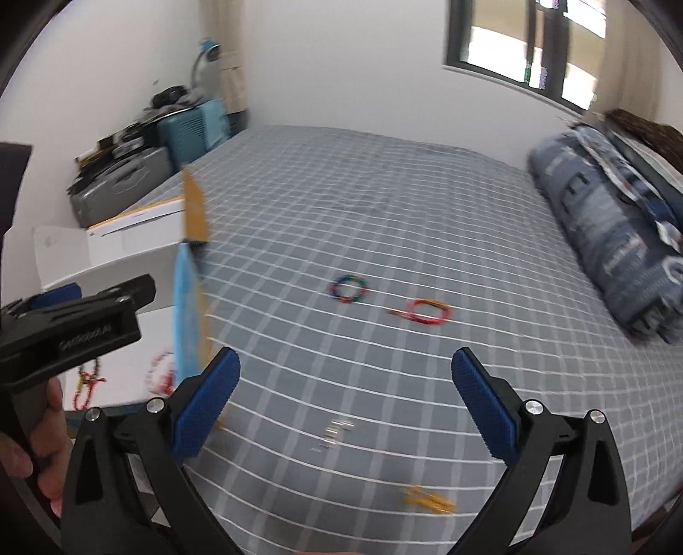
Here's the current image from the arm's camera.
From the camera's point of view, is the surface at column 472, row 234 more than 88 cm away?
Answer: No
what is distance of the surface at column 300, row 486 to the camera
Give it in centimeters. Use a full sentence.
Answer: In camera coordinates, the surface at column 300, row 486 has a depth of 21.2 cm.
Which lies at a shorter distance from the camera: the surface at column 261, row 264 or the surface at column 270, row 429? Use a full sentence.
Answer: Between the surface at column 261, row 264 and the surface at column 270, row 429, the one closer to the camera is the surface at column 270, row 429.
Does the surface at column 341, row 503 or the surface at column 326, row 76 sit farther from the camera? Use a full sentence.
Answer: Between the surface at column 326, row 76 and the surface at column 341, row 503, the one that lies farther from the camera is the surface at column 326, row 76.
Depth reading at the surface at column 213, row 161? Give it in centimeters. Use a full sentence.
Answer: The range from the camera to the surface at column 213, row 161 is 89.2 cm.
Determine the distance from the surface at column 472, row 234 to the surface at column 261, row 264. Give it in centimeters. Use a full sentence.
Answer: The surface at column 472, row 234 and the surface at column 261, row 264 sit about 51.3 cm from each other.
